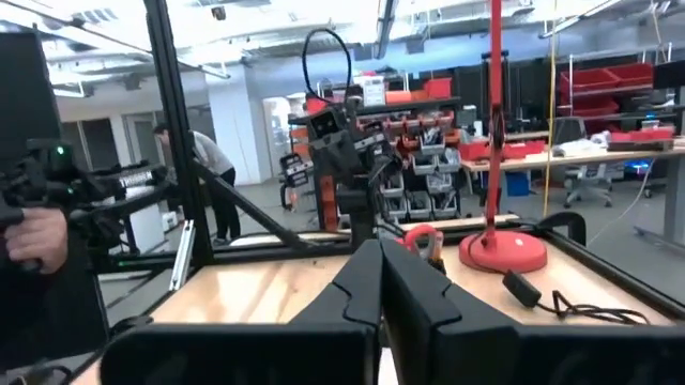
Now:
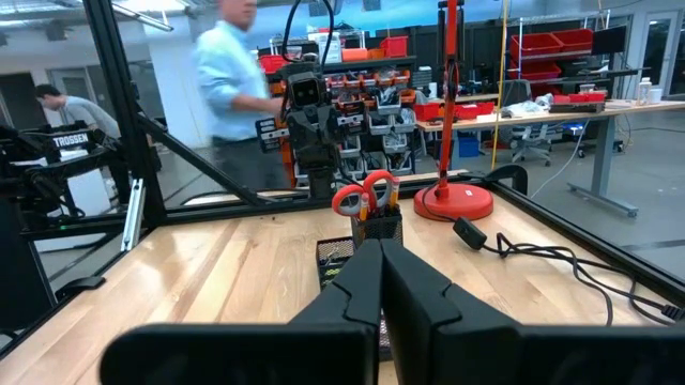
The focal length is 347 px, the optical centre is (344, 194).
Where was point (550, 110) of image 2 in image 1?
[608, 148]
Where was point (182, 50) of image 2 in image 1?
[237, 95]
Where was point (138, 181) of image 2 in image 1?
[189, 222]
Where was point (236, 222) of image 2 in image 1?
[277, 265]
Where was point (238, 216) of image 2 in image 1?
[280, 259]
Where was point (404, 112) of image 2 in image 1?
[448, 152]
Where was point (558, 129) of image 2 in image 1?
[618, 168]
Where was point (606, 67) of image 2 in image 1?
[671, 102]
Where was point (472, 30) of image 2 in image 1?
[518, 68]
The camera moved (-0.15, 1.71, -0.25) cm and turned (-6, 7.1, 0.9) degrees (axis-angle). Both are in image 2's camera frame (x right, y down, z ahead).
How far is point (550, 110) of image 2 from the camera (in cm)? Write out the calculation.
Same point in image 1: (608, 148)
Lens distortion: small
Without the rotation = (608, 148) rotated by (6, -7.1, -0.9) degrees = (549, 112)
Shift in y = 112 - 110 = 2 px, too small to triangulate
Depth by eye ≈ 236.2 cm
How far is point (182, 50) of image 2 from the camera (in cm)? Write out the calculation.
Same point in image 1: (237, 95)
Lens distortion: small
Without the rotation = (237, 95) rotated by (6, -7.1, -0.9) degrees = (181, 50)
Shift in x = 181 - 182 = -1 px, too small to triangulate
Depth by eye ≈ 454.2 cm
